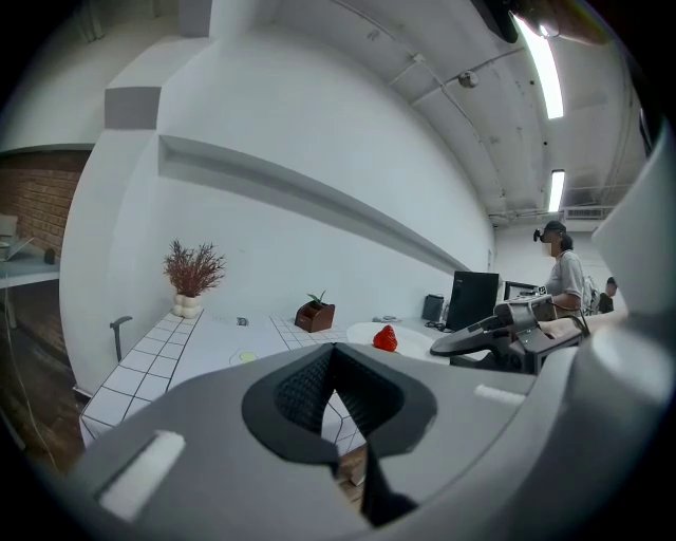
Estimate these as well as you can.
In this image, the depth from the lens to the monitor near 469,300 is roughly 0.97 m.
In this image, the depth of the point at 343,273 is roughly 1.04 m.
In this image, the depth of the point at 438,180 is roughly 1.50 m.
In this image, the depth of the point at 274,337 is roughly 0.50 m.
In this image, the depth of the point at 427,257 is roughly 1.57 m.
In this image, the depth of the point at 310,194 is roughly 0.90 m.
